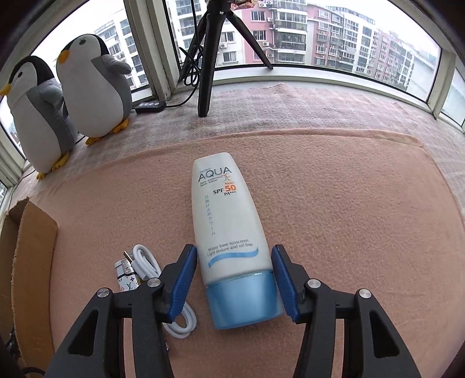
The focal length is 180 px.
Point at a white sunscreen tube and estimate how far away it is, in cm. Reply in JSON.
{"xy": [236, 268], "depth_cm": 9.7}
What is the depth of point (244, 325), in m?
0.084
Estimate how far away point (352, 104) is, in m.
0.243
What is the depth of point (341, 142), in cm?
18.4
